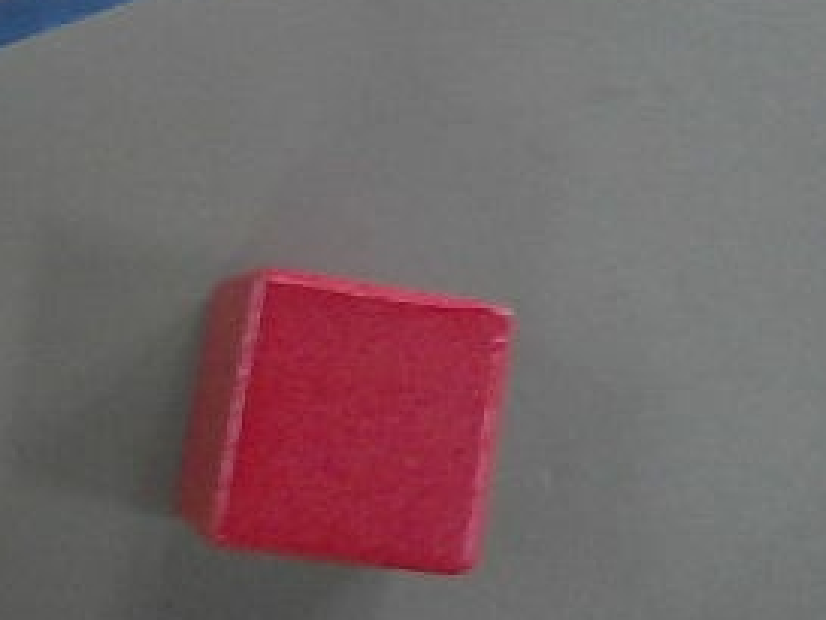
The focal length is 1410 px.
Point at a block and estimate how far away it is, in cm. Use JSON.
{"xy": [343, 424], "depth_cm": 25.3}
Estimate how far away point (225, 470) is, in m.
0.247
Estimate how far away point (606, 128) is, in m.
0.325
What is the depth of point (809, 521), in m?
0.328
